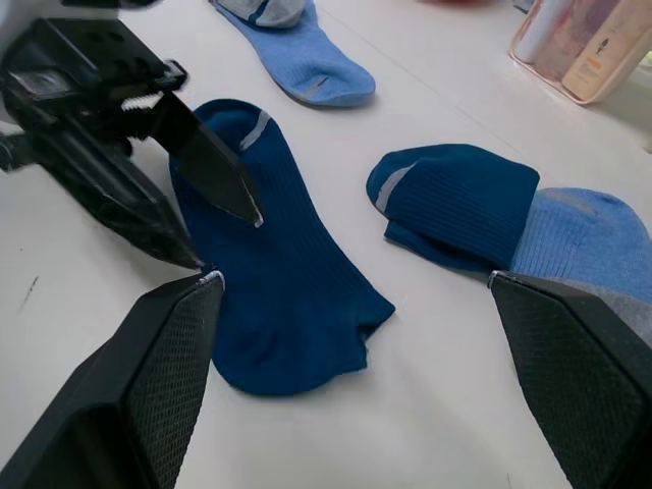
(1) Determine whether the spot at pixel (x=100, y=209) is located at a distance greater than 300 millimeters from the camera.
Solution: No
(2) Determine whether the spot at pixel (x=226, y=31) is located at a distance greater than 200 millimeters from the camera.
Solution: Yes
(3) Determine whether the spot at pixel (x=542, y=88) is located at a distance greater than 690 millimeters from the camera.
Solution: No
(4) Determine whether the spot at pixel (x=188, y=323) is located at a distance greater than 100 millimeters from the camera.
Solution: No
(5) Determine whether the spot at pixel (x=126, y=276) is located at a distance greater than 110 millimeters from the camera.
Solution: Yes
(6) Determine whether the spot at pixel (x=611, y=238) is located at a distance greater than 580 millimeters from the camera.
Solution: No
